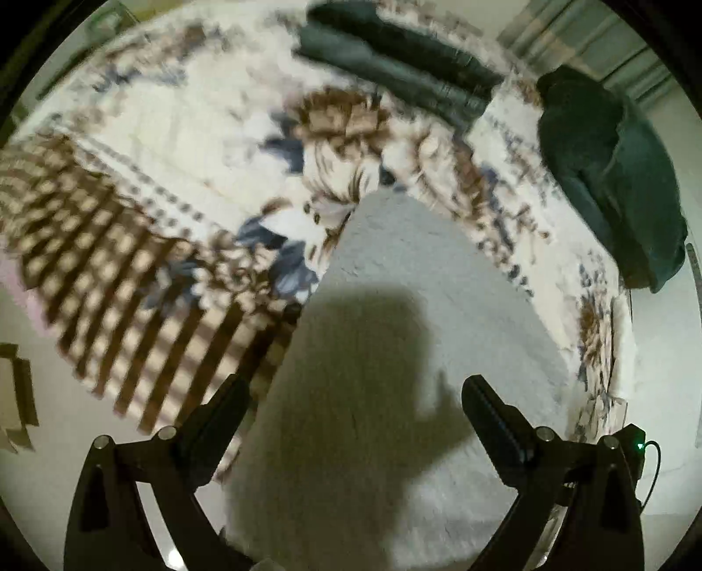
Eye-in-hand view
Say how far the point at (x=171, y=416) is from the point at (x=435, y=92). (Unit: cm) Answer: roughly 55 cm
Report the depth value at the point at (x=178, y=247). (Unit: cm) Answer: roughly 21 cm
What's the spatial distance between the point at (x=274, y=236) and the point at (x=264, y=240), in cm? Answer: roughly 1 cm
